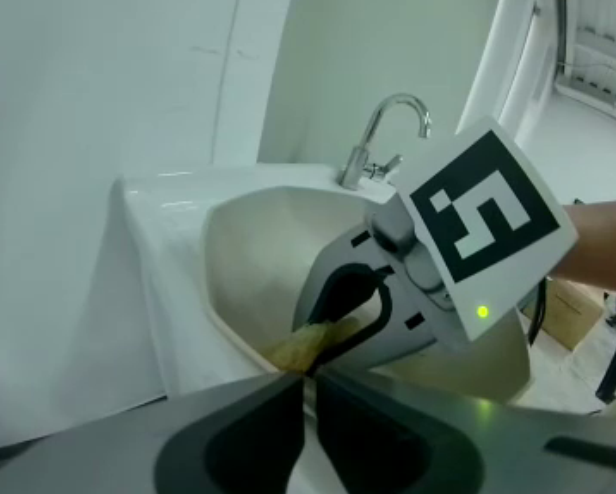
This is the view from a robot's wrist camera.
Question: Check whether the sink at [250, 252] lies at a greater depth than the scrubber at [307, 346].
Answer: yes

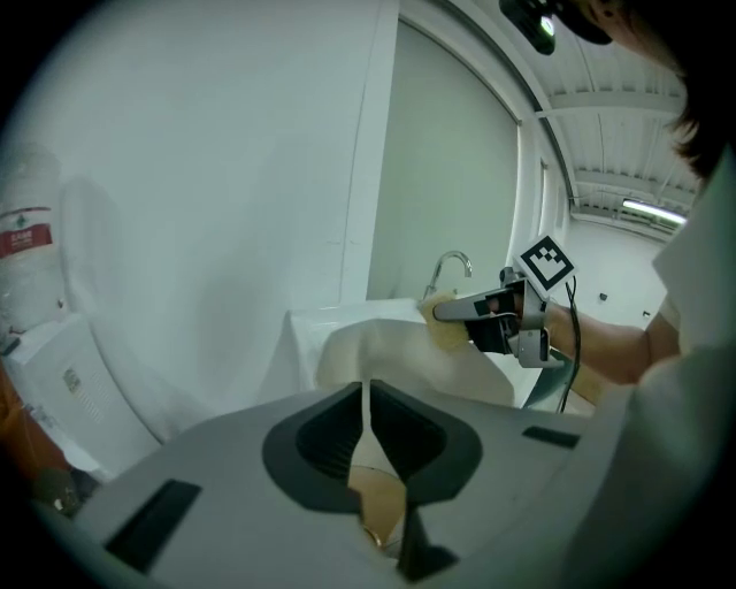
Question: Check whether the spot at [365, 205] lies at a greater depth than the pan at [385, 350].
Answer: yes

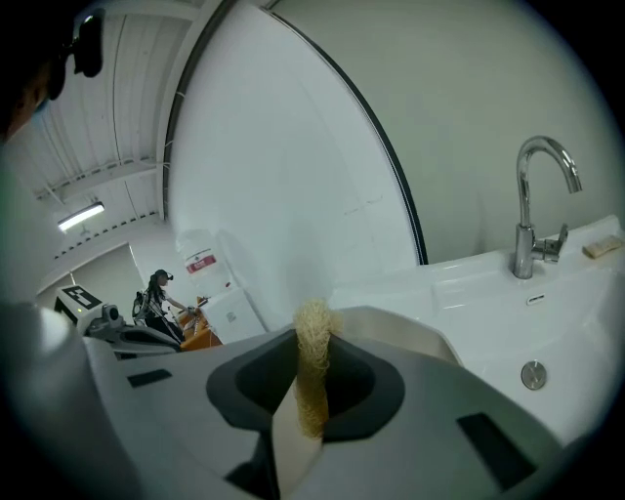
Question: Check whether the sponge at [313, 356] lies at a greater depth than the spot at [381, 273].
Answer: no

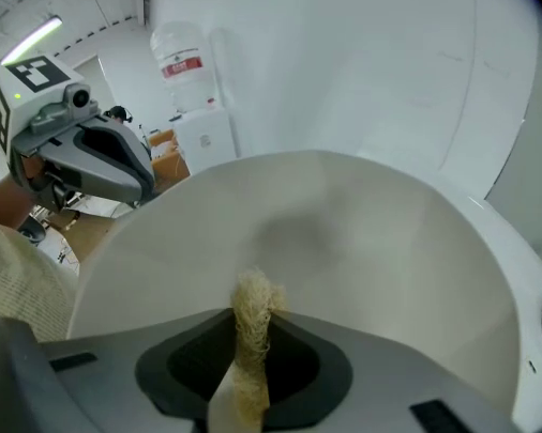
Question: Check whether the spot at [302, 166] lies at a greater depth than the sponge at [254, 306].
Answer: yes

